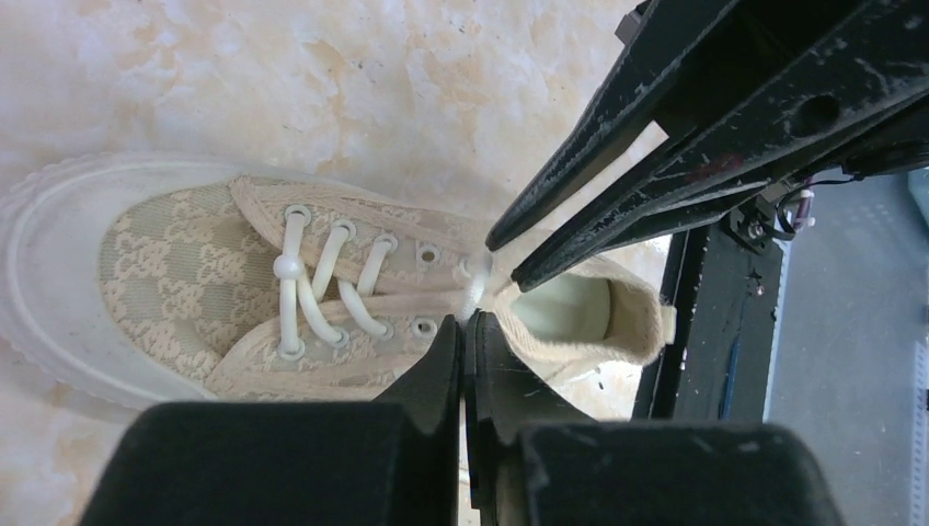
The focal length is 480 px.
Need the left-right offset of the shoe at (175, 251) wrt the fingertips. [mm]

96 mm to the left

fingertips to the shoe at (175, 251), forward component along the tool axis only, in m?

approximately 0.019 m

